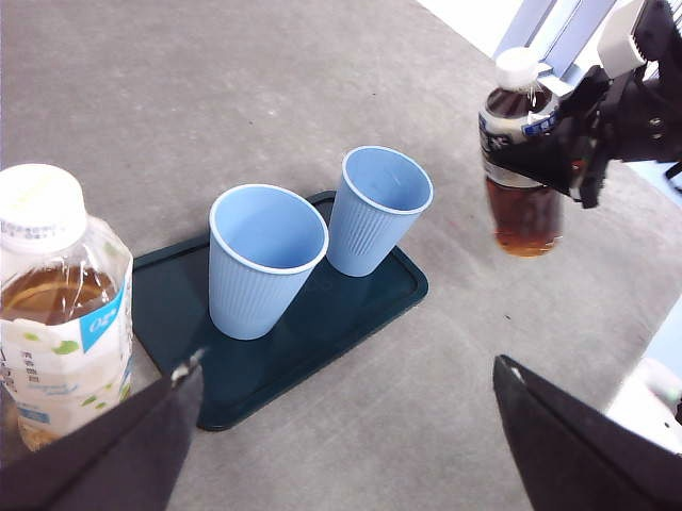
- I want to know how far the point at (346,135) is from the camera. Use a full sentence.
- The estimated depth of the point at (346,135) from the camera is 636 mm.
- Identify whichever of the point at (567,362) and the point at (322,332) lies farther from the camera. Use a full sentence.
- Ranking the point at (567,362) and the point at (322,332) by depth, the farther comes out as the point at (567,362).
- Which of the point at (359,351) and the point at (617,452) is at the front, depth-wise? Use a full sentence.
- Of the point at (617,452) and the point at (359,351), the one nearer the lens is the point at (617,452).
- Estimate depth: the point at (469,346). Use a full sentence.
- From the lens, the point at (469,346) is about 476 mm away.
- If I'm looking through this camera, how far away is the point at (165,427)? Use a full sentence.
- The camera sees the point at (165,427) at a depth of 101 mm.
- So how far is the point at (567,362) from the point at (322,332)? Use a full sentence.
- The point at (567,362) and the point at (322,332) sit about 266 mm from each other.
